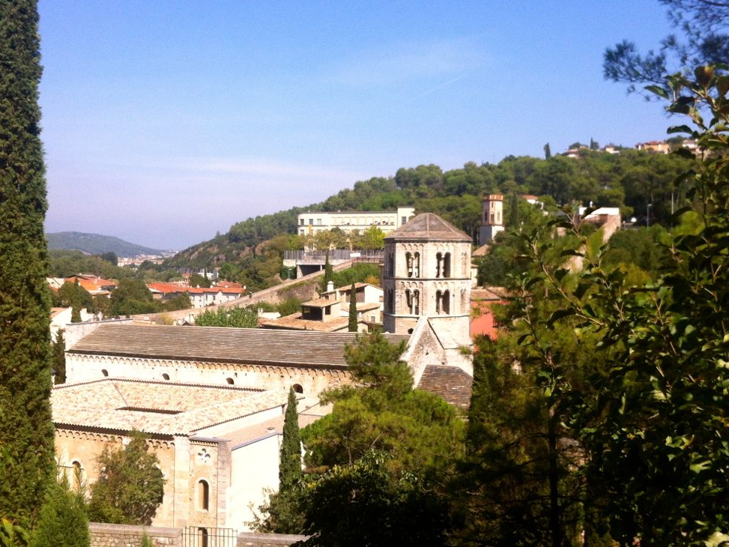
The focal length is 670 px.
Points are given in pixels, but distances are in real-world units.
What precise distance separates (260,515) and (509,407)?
1113cm

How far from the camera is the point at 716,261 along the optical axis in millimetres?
3713

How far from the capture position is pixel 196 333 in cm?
2592

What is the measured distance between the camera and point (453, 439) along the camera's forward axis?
13.2 meters

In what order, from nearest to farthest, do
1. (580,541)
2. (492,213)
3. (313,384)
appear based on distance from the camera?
(580,541) < (313,384) < (492,213)

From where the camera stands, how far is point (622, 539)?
3429 millimetres

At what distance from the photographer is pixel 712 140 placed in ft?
10.1

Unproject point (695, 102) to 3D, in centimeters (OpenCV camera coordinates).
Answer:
(155, -80, 313)

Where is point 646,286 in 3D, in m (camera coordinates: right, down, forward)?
(1.63, 0.08, 3.86)

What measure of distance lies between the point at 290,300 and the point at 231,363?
30.9 metres

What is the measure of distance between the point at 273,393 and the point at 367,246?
58092 mm

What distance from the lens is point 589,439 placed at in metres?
5.01

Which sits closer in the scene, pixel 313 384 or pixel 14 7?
pixel 14 7

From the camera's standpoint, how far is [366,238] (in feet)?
261

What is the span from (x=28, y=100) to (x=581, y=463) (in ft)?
41.5

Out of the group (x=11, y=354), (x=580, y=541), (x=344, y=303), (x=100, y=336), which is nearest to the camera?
(x=580, y=541)

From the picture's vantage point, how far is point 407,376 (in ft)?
55.9

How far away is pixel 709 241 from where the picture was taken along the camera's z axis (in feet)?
10.4

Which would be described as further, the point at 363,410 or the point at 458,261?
the point at 458,261

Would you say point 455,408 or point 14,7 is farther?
point 455,408

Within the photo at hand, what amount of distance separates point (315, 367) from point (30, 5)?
13.4m

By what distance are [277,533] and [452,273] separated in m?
16.2

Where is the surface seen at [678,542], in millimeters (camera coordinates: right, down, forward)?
(1506, 1288, 3207)
